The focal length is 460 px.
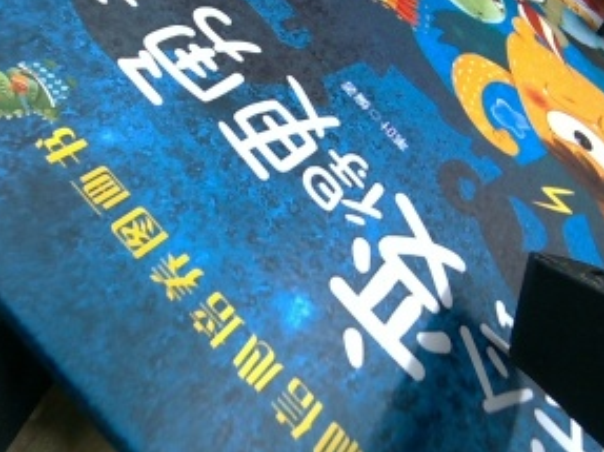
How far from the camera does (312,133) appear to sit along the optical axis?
3.90 inches

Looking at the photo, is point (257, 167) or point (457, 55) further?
point (457, 55)

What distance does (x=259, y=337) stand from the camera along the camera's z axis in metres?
0.071

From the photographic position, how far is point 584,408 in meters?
0.080

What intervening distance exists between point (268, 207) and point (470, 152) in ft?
0.225

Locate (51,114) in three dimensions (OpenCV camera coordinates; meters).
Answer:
(-0.041, -0.019, 0.071)

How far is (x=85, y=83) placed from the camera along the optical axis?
0.077 metres

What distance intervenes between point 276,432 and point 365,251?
3.8 cm

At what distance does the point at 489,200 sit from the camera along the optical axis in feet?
0.388

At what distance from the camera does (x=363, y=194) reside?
9.7 cm

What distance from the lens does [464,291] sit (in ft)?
0.321

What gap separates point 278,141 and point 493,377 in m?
0.061

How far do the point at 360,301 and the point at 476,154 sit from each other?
6.6cm

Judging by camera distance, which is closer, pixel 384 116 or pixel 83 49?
pixel 83 49

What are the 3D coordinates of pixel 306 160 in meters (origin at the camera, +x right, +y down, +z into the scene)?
(0.001, -0.013, 0.094)

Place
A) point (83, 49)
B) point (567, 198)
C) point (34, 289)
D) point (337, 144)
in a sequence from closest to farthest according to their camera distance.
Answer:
point (34, 289)
point (83, 49)
point (337, 144)
point (567, 198)

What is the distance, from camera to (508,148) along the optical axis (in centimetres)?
14.1

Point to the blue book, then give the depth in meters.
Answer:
[224,194], 0.080 meters
